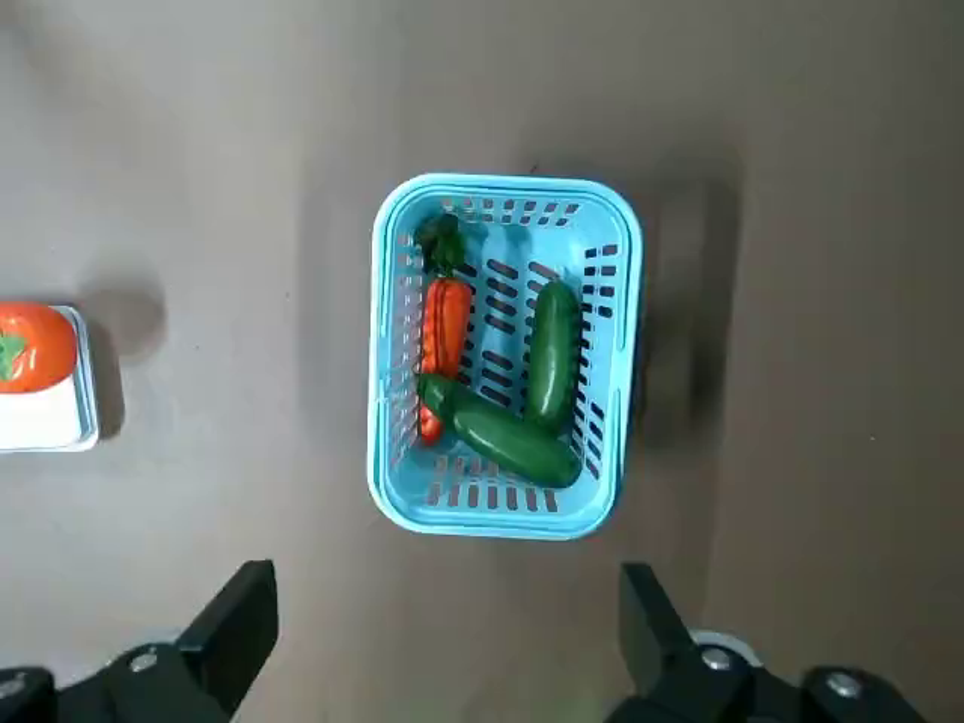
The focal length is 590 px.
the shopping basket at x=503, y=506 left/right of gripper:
right
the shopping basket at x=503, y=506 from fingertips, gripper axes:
right: 2.4 cm, down: 10.0 cm, forward: 31.6 cm
